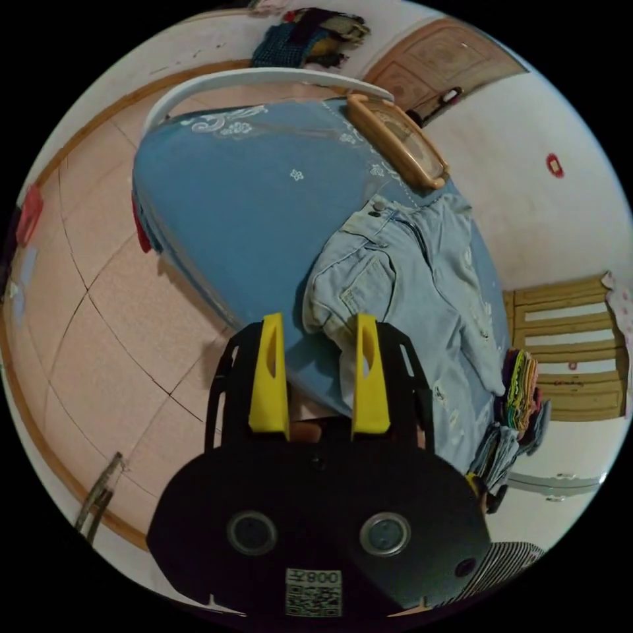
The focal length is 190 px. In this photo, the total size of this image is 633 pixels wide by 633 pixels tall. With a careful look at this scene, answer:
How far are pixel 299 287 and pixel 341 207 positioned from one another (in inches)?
7.86

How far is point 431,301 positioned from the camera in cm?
39.8

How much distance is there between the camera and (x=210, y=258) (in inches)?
9.43

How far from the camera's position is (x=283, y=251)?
28.2 cm

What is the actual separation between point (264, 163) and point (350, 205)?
0.639 feet

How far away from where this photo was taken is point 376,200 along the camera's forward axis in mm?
373

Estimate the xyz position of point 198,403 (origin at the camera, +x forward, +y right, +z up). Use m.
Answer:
(0.760, -0.599, -0.401)

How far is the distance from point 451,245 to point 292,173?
45.0 cm

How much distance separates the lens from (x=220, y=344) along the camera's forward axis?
800 millimetres

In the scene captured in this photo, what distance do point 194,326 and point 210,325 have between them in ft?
0.269

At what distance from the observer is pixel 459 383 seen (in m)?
0.473

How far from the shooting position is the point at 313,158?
12.25 inches

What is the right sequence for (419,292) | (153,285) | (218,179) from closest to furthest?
1. (218,179)
2. (419,292)
3. (153,285)

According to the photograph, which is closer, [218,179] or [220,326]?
[218,179]

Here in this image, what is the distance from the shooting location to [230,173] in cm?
23.9

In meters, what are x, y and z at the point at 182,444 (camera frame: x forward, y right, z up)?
(0.719, -0.752, -0.668)

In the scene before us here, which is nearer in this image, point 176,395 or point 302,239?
point 302,239

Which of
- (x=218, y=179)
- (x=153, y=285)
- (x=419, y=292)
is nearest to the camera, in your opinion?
(x=218, y=179)

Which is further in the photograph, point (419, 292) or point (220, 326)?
point (220, 326)

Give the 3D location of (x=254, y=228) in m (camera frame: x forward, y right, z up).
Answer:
(0.262, -0.102, 0.150)

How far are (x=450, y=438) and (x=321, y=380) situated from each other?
591 millimetres

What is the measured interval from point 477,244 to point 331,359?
0.996 meters

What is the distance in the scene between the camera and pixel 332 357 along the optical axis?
0.318 metres
